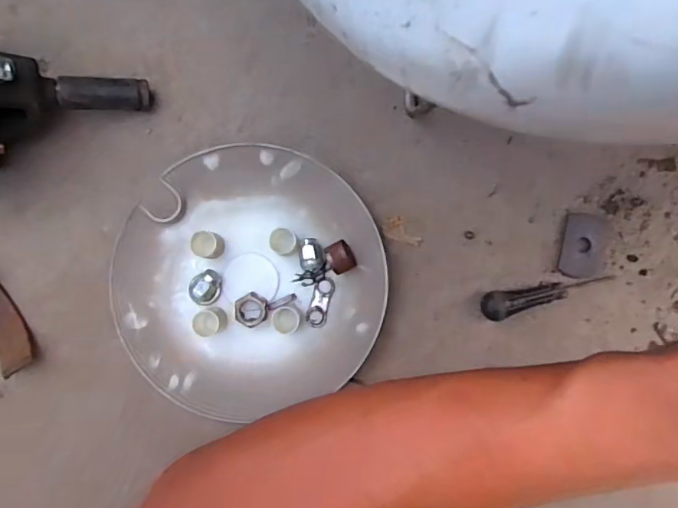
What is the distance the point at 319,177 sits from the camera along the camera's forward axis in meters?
0.508

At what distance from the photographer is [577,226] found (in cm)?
52.4

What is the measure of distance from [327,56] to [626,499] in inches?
19.00

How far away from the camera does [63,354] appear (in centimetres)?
52.8

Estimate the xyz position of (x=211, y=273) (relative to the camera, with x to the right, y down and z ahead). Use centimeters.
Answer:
(-12.0, 1.8, 50.8)

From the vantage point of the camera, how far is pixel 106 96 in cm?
49.2

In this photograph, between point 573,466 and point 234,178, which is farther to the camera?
point 234,178

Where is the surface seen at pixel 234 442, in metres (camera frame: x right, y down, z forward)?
(-0.052, 0.094, 0.273)

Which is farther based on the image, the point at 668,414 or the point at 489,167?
the point at 489,167

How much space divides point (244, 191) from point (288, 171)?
46 mm

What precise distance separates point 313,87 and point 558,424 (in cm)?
39.3

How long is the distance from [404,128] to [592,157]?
0.179m

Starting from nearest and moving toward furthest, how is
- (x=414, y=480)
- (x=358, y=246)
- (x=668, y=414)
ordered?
(x=668, y=414) < (x=414, y=480) < (x=358, y=246)

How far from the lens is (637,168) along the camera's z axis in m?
0.537

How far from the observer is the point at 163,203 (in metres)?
0.514

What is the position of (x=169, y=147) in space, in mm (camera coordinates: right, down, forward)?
(-166, -105, 532)

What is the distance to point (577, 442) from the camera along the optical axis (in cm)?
22.1

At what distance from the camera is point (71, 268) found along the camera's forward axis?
20.99 inches

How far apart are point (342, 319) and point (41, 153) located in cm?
32.3

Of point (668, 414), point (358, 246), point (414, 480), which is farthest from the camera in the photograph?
point (358, 246)

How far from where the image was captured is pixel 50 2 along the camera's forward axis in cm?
54.0

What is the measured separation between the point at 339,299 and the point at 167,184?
194 millimetres
